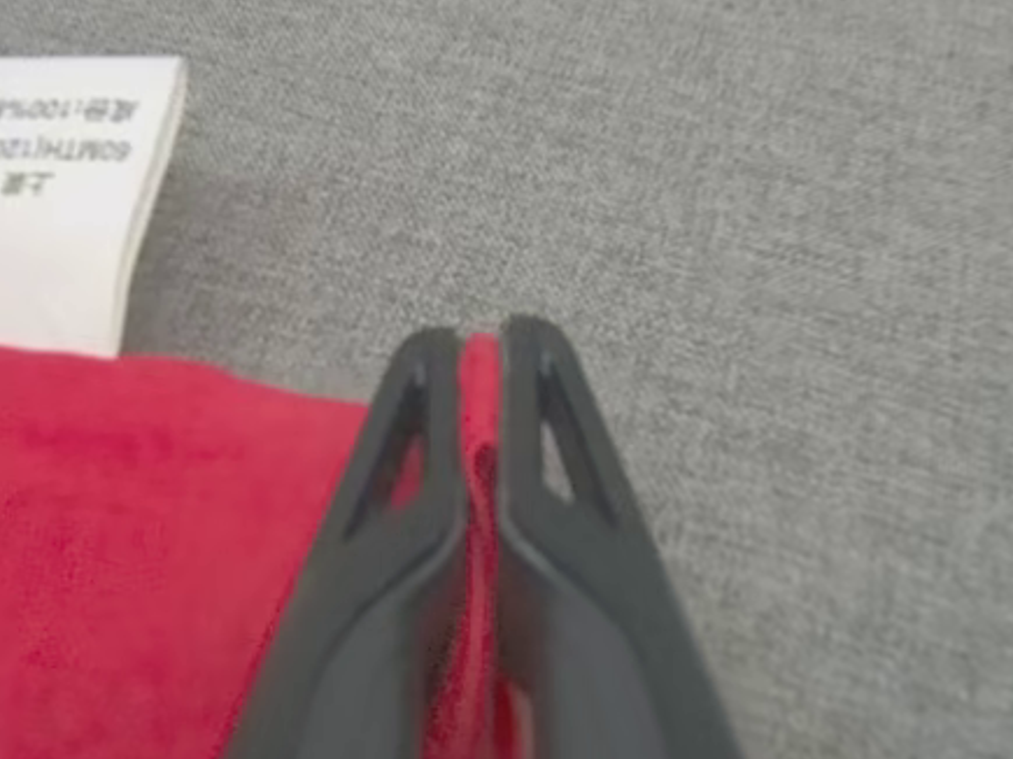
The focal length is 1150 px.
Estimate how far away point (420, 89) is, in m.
0.149
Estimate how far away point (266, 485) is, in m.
0.111
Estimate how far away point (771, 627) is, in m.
0.108
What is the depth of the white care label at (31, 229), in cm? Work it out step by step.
True span ~ 3.3 cm
Edges: (0, 346), (78, 56)
Span in pixels = sqrt((78 - 0)**2 + (346 - 56)**2) = 300 px
Distance from the camera = focal length * true span / span in pixels = 1150 * 3.3 / 300 = 12.7 cm
